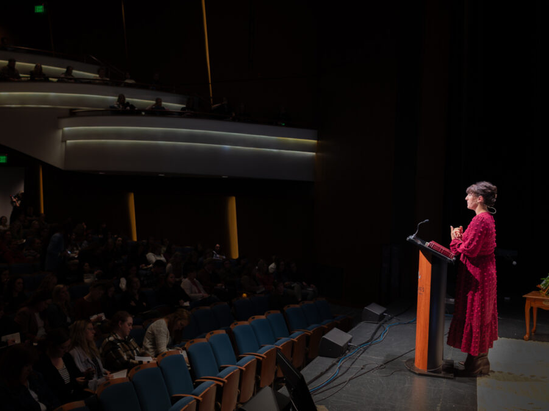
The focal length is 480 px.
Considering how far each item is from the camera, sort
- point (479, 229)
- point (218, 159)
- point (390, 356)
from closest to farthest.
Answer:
point (479, 229) → point (390, 356) → point (218, 159)

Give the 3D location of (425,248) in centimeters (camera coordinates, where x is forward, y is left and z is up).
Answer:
(305, -95, -27)

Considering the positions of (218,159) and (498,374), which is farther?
(218,159)

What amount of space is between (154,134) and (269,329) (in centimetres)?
565

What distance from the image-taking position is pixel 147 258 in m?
7.45

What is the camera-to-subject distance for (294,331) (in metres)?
4.78

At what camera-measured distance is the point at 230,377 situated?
10.7 ft

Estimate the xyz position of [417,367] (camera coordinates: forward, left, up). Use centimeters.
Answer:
(331, -98, -112)

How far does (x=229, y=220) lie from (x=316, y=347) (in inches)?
258

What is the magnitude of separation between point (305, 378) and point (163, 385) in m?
1.01

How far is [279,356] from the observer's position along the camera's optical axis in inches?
83.9

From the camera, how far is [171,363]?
3.08 meters

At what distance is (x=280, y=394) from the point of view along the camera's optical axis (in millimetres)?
2497

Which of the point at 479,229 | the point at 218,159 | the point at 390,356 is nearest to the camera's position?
the point at 479,229

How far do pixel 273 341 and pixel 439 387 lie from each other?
1800 millimetres

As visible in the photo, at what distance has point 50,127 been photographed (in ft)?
31.0

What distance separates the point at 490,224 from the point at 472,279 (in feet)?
1.21

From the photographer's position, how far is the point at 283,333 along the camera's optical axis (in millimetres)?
4757

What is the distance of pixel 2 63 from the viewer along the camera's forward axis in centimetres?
994

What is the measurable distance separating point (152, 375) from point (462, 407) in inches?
71.7

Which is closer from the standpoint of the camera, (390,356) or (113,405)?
(113,405)

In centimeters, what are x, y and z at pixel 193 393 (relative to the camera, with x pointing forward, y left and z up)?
(291, 50, -115)

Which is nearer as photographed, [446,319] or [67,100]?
[446,319]
